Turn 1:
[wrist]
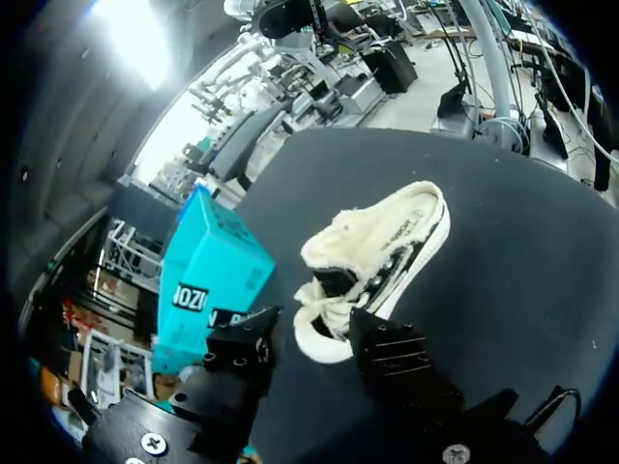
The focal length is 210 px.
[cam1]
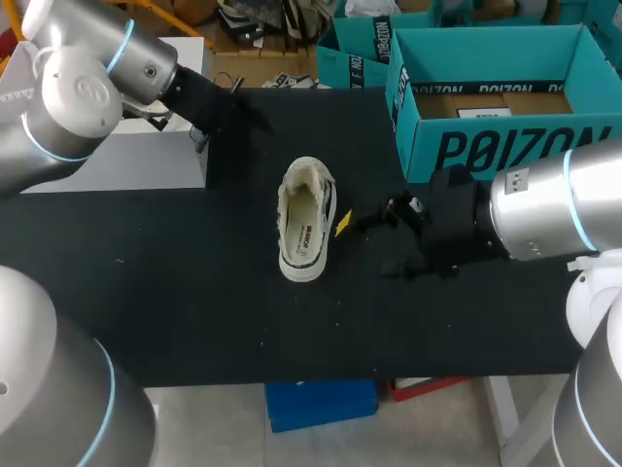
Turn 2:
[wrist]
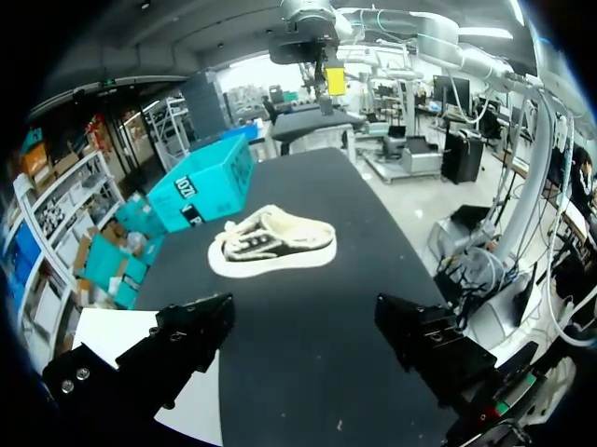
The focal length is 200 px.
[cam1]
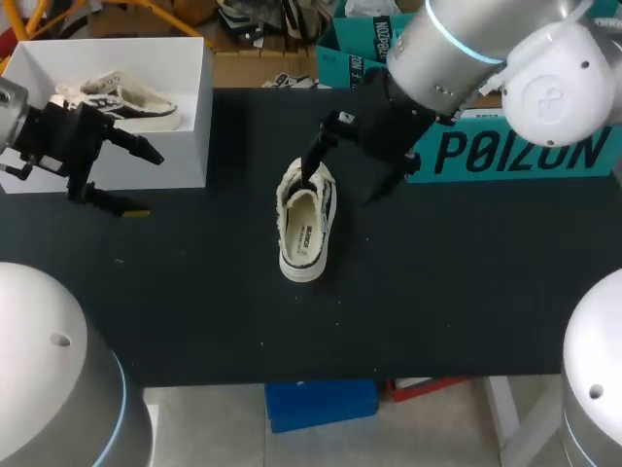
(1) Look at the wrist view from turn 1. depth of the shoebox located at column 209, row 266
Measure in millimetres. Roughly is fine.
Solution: 316 mm
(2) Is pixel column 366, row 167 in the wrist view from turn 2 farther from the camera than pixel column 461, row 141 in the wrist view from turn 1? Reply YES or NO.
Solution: YES
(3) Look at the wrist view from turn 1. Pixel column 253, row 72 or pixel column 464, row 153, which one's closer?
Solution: Pixel column 464, row 153
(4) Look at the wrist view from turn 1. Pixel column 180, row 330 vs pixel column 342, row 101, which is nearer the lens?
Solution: Pixel column 180, row 330
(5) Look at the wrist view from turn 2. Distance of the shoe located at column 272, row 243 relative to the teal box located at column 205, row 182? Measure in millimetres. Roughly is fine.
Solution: 306 mm
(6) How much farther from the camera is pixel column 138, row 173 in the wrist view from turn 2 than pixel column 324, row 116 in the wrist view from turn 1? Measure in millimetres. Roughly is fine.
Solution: 482 mm
